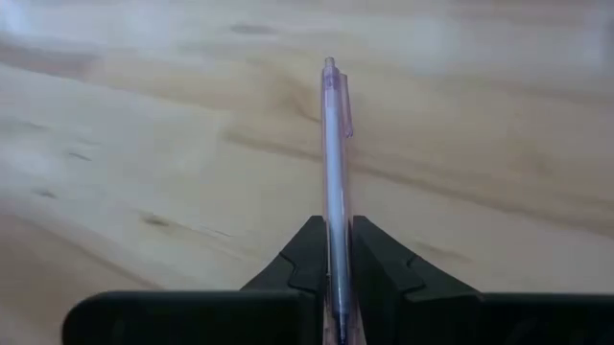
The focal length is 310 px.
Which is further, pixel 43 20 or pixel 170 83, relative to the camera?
pixel 43 20

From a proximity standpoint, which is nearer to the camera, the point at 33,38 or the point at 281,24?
the point at 281,24

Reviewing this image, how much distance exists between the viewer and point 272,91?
182mm

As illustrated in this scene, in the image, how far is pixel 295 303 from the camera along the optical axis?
0.035 metres

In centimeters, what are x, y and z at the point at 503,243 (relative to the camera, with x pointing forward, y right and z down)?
(11.1, 7.0, 2.5)

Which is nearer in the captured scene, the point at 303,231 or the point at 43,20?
the point at 303,231

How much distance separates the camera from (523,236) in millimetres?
111

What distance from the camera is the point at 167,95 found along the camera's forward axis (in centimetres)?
19.9

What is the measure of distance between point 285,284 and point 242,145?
0.366 ft

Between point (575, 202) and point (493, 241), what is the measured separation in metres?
0.035

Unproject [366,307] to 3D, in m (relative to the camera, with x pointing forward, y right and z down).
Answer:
(0.083, 0.015, 0.035)

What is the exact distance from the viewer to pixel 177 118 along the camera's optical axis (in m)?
0.184

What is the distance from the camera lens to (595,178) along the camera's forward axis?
118 millimetres

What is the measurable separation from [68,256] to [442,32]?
23.1 cm

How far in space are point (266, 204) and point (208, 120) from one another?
0.231 feet

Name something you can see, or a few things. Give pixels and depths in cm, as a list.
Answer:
- pale pen (334, 164): 11.8 cm

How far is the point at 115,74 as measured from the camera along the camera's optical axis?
22.6cm

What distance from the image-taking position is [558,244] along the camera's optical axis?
107 millimetres
